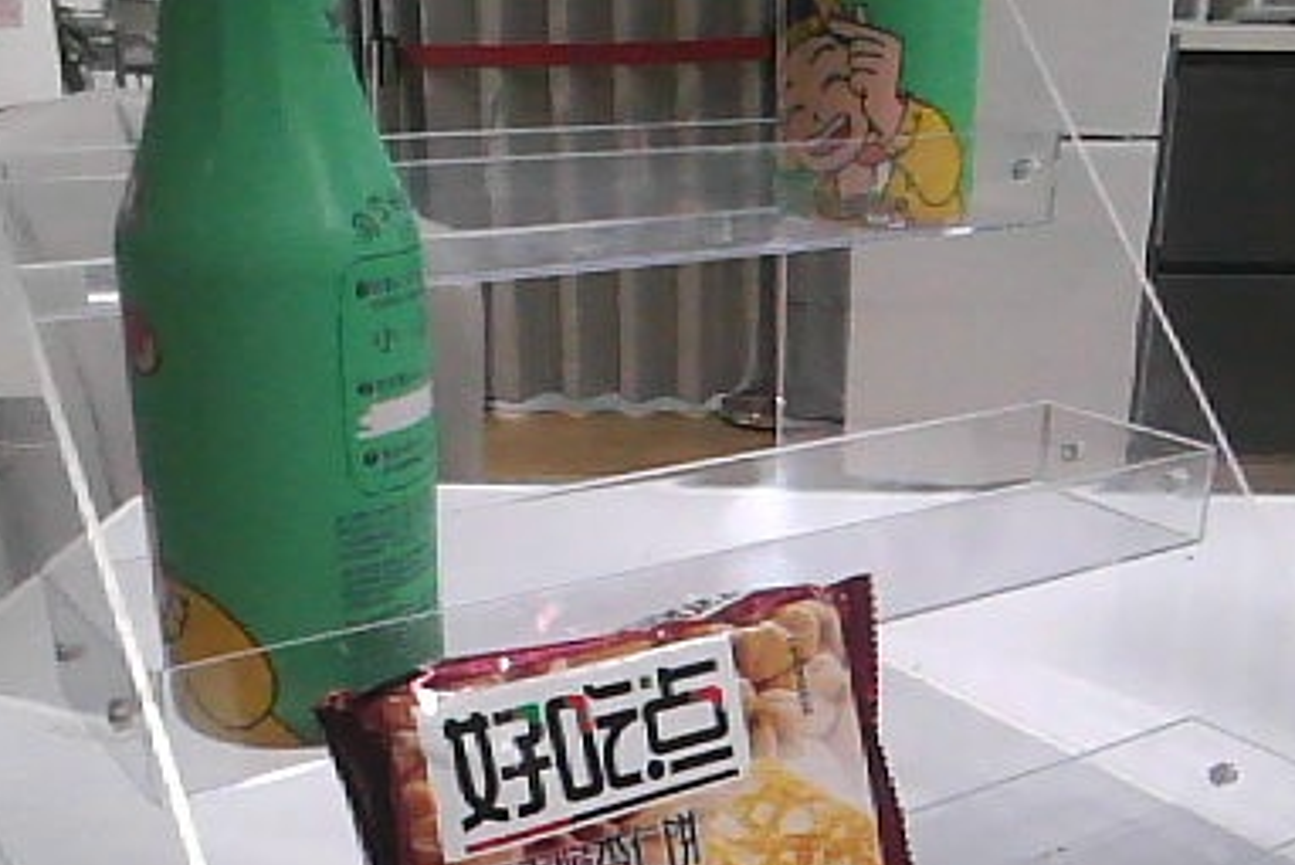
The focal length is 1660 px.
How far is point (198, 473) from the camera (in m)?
0.36
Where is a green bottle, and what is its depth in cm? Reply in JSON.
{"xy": [269, 245], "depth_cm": 34.4}
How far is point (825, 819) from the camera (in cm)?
40.4
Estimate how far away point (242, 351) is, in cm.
35.1
